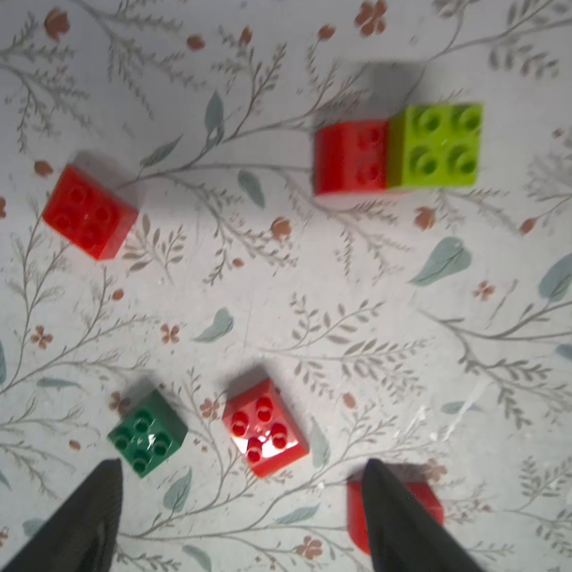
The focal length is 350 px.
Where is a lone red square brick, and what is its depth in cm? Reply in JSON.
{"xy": [90, 212], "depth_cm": 18.5}
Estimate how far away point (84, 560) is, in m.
0.077
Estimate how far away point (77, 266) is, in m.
0.211
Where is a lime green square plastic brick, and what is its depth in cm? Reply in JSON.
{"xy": [437, 146], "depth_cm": 14.7}
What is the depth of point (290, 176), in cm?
19.3
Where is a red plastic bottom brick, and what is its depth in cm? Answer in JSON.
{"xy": [350, 158], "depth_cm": 16.9}
